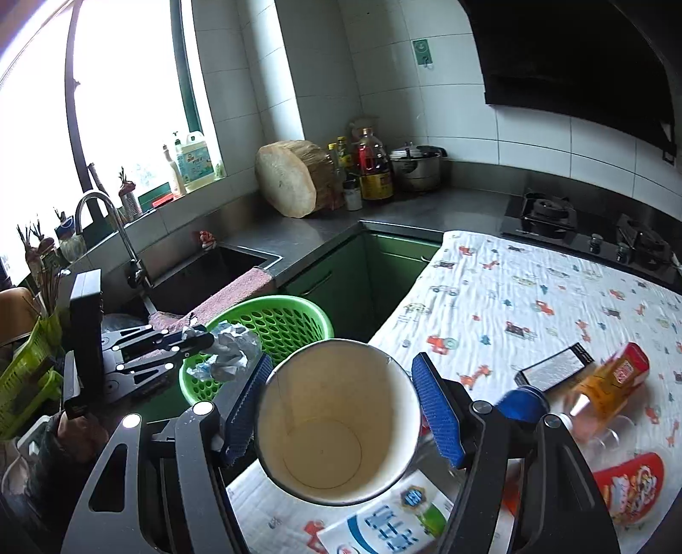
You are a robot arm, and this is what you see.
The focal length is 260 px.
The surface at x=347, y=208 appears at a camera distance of 94.0 cm.
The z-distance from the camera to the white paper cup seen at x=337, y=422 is 10.2 cm.
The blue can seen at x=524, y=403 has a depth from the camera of 18.8 cm.
